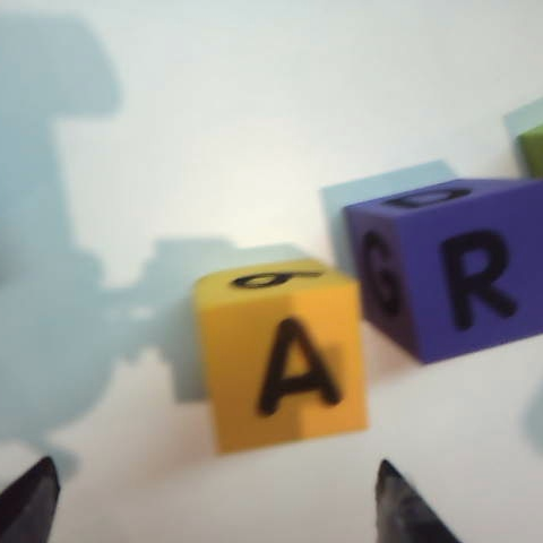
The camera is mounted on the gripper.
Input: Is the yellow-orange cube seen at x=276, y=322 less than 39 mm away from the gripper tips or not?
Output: No
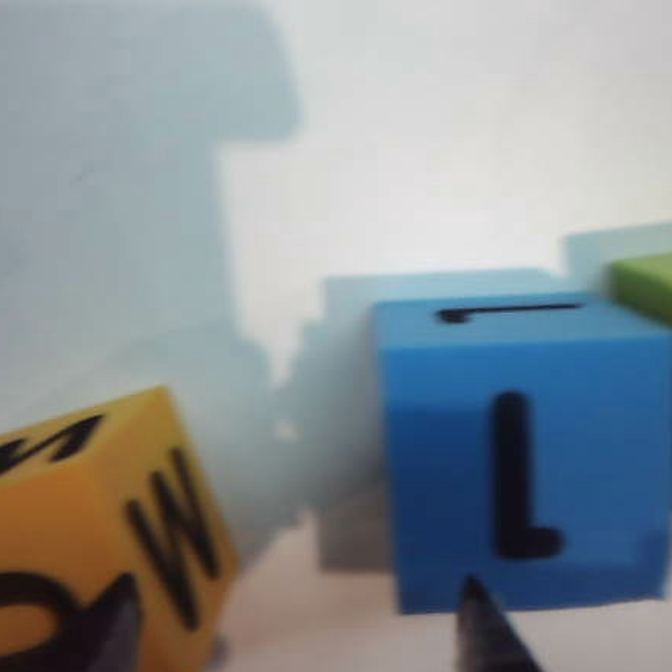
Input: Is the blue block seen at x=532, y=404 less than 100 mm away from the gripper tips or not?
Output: Yes
